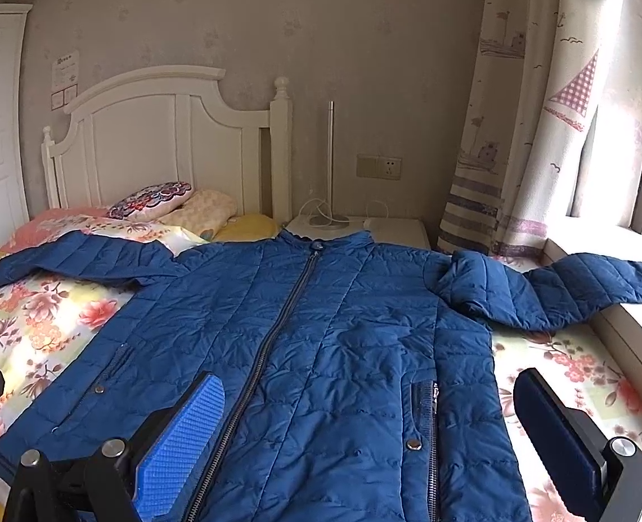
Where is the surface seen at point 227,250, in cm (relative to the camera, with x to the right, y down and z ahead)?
(-18.1, -2.2, 65.7)

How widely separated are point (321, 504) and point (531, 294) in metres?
0.452

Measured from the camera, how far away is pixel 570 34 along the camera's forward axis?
39.8cm

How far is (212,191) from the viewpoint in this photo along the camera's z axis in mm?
1370

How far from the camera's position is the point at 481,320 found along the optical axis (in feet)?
1.340

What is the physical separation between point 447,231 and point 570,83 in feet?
2.178

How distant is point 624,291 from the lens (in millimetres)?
355

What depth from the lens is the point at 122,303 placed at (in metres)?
0.516

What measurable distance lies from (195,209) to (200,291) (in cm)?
77.4

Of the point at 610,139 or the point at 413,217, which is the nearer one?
the point at 610,139

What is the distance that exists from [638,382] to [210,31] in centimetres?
167.4

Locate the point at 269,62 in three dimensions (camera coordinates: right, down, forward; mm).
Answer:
(-226, -775, 1196)

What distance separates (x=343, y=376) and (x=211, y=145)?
1.249m

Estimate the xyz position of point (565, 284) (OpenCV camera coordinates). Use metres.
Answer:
(0.380, 0.033, 0.447)

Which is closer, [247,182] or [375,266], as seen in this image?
[375,266]

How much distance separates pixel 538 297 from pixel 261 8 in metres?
1.390

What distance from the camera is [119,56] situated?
4.075 ft

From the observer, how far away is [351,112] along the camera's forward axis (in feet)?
4.035

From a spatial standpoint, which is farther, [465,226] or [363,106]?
[363,106]

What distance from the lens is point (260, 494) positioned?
20.8 centimetres

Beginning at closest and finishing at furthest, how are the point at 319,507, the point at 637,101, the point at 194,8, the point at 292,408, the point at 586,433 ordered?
the point at 586,433, the point at 319,507, the point at 292,408, the point at 637,101, the point at 194,8

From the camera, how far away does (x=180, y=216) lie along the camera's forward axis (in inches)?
44.95

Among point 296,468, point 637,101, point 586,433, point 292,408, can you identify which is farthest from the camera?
point 637,101
